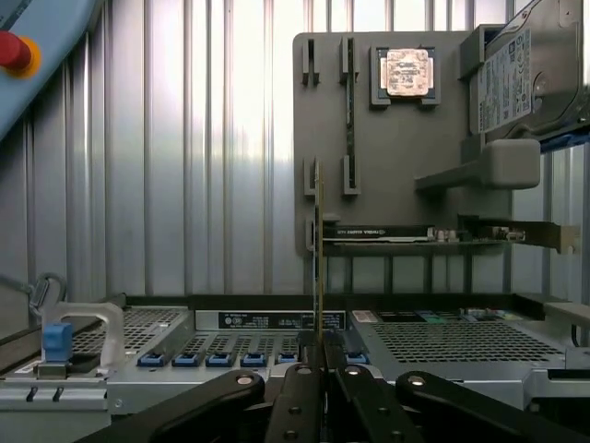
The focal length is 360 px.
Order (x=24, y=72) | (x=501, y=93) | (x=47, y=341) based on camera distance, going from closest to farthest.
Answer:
(x=47, y=341) < (x=501, y=93) < (x=24, y=72)

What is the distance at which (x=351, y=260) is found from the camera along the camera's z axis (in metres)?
0.358

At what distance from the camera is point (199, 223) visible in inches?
14.09

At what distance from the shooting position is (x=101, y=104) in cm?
35.7

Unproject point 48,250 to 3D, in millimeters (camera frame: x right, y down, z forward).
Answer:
(-245, 24, 359)

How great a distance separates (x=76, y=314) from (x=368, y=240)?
20.4cm

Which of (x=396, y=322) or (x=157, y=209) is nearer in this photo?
(x=396, y=322)

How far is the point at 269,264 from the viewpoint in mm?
357

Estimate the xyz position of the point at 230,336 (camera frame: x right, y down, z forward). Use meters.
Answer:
(-0.057, 0.099, 0.326)

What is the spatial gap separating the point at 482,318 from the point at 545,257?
0.361 ft

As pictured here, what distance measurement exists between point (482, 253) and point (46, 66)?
1.452ft

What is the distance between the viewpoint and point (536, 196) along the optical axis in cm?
35.8

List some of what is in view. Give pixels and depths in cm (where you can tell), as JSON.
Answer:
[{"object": "ram", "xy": [319, 249]}, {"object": "taller green expansion card", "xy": [415, 235], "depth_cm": 27.7}]

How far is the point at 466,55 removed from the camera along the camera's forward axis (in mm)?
336

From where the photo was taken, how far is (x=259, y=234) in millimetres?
357

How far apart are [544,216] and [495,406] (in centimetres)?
34.0

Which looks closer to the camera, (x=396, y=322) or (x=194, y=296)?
(x=396, y=322)

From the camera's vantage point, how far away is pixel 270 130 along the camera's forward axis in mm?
356
